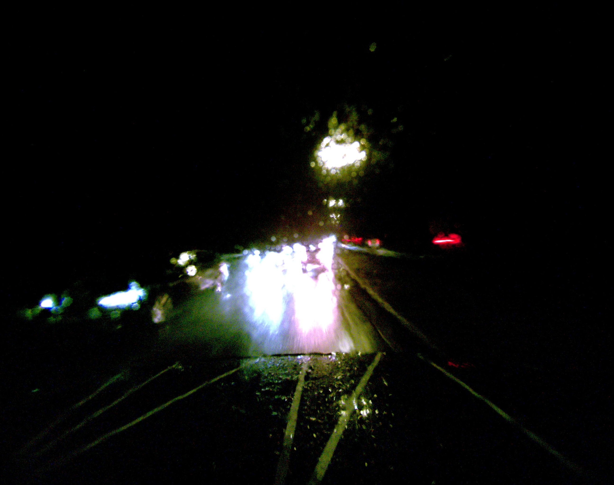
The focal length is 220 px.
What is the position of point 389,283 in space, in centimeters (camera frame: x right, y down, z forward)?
(275, 131, 726)

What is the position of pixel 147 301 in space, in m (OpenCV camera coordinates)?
(-3.05, 1.08, 4.10)

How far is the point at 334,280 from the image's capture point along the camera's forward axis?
9.01 m

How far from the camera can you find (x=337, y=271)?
11720 millimetres

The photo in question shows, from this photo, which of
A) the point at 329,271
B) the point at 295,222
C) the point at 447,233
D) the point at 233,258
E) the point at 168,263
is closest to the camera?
the point at 168,263

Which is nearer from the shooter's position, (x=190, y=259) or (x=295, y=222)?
(x=190, y=259)

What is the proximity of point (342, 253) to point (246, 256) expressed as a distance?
14.9 m

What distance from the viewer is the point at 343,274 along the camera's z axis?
10.4 meters

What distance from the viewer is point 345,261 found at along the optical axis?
1533 cm

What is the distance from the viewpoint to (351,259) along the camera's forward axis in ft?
50.5

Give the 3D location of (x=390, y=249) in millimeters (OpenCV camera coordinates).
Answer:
(4530, 246, 11862)

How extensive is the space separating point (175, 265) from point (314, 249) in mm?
8524

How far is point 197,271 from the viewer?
20.4 feet

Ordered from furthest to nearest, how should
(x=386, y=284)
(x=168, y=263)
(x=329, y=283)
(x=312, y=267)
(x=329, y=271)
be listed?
(x=312, y=267)
(x=329, y=271)
(x=329, y=283)
(x=386, y=284)
(x=168, y=263)

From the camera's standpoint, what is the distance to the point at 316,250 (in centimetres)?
1307

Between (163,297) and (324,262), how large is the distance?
383 inches

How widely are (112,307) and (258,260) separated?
11219 millimetres

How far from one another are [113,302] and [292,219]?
67716 mm

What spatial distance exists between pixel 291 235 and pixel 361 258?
58644 millimetres

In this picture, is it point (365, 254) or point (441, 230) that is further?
point (441, 230)

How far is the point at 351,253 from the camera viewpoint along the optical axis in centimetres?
2030

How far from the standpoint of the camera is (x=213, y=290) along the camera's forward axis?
678 centimetres

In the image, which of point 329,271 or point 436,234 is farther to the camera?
point 436,234
